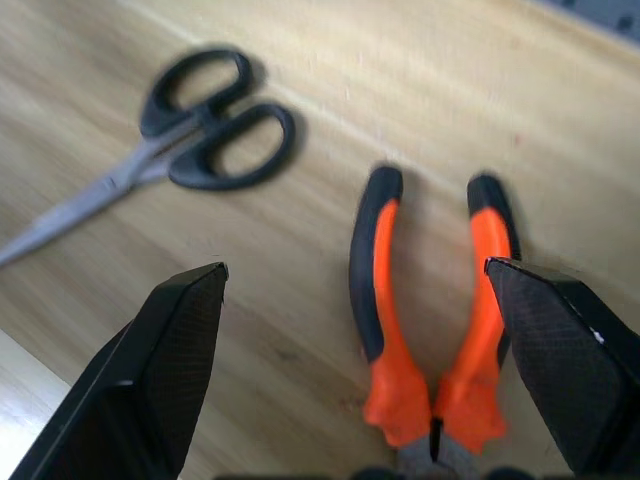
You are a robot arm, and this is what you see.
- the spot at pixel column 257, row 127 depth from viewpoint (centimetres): 16.8
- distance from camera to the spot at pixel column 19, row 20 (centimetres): 19.1
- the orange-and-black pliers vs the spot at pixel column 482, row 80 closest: orange-and-black pliers
